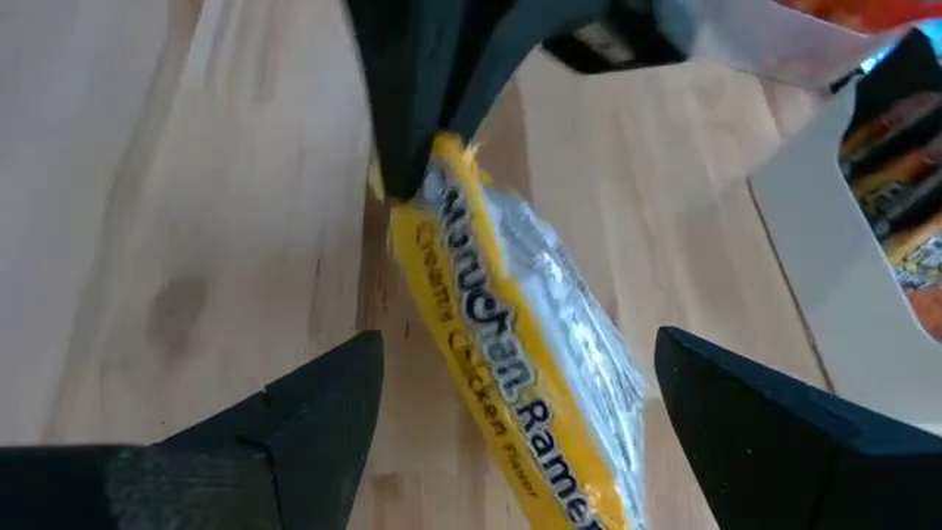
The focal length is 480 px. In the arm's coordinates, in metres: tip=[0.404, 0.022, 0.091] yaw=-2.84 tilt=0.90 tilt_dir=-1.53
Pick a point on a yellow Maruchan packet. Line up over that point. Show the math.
Yellow Maruchan packet: pixel (548, 380)
Where the gripper would land: (515, 355)
Gap right in the picture: about 0.008 m
Gap up in the picture: about -0.005 m
Picture right, in the arm's axes = (cos(yaw), sin(yaw)) = (cos(-2.84), sin(-2.84)) = (-0.955, -0.297)
Picture up, in the arm's axes = (-sin(yaw), cos(yaw)) = (0.297, -0.955)
Move = gap right * picture right + gap up * picture up = 0.008 * (-0.955, -0.297) + (-0.005) * (0.297, -0.955) = (-0.009, 0.002) m
Goal = tip + move = (0.404, 0.022) + (-0.009, 0.002) = (0.395, 0.024) m
Length of the move = sqrt((-0.009)^2 + 0.002^2) = 0.009 m
Lined up before moving (within 0.02 m)? 0.009 < 0.02, so yes
